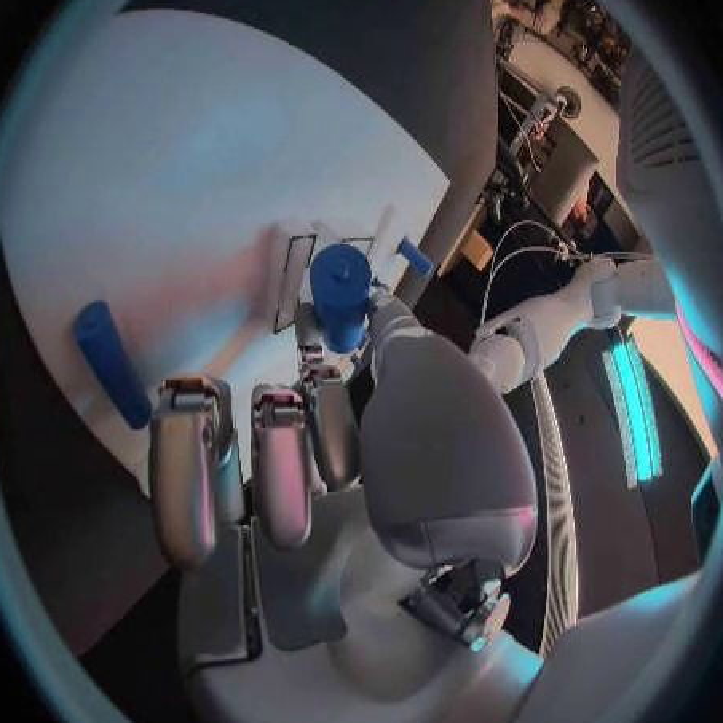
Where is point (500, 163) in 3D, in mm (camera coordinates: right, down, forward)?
(446, -509, 492)

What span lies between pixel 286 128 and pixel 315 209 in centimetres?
4.5

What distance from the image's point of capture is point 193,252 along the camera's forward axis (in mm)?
67

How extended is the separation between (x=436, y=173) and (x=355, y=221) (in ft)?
0.46

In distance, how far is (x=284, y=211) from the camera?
94 mm

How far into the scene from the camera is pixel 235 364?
0.13m

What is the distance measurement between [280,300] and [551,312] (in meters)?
0.43

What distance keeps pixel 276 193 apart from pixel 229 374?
0.10 metres

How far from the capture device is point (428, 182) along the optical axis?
0.661ft

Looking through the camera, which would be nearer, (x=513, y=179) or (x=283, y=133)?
(x=283, y=133)

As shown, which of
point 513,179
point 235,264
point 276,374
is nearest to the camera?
point 235,264

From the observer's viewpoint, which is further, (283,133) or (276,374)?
(276,374)

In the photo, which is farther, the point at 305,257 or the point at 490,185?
the point at 490,185

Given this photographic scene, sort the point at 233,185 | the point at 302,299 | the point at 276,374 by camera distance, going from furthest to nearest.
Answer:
the point at 276,374 → the point at 302,299 → the point at 233,185

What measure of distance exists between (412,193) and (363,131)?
111 mm

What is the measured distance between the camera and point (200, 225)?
6.3 cm

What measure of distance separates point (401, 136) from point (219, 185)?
12.8cm

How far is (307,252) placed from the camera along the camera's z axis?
4.28 inches

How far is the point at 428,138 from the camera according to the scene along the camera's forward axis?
0.15 m

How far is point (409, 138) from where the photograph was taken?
0.420ft

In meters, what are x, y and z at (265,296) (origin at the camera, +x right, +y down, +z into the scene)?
(-0.058, -0.032, 0.121)

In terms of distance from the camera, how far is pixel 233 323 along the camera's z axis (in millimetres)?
110

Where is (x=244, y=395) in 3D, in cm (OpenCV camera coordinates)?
(-9.6, 2.2, 16.0)
